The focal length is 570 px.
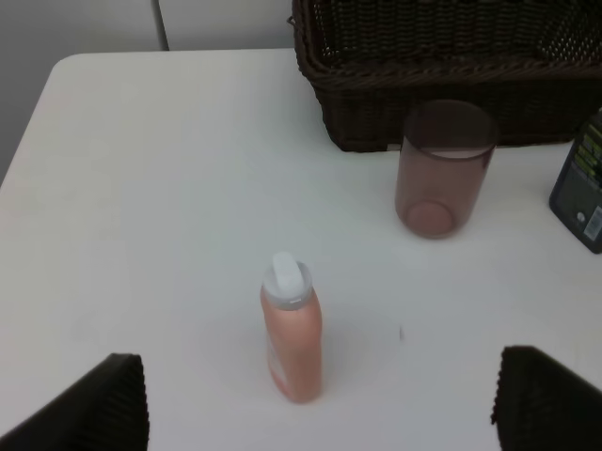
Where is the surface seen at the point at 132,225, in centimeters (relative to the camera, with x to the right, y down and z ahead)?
(-14.8, -0.3, 48.7)

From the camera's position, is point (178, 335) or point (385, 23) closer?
point (178, 335)

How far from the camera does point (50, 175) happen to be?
52.7cm

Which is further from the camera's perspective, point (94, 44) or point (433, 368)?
point (94, 44)

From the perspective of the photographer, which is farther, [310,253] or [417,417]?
[310,253]

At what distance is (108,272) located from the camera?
1.494ft

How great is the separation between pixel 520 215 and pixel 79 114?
0.436 metres

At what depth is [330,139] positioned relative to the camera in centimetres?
55.5

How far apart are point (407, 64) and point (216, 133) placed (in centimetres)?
22.2

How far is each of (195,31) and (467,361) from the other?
0.483 metres

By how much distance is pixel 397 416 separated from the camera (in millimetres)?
376

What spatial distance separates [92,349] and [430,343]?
0.794ft

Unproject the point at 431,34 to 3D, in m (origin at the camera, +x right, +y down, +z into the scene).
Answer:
(0.132, -0.206, 0.609)

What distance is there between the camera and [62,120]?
578 millimetres

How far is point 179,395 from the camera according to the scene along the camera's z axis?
388 millimetres

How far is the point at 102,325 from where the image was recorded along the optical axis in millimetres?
424

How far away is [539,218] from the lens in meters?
0.485
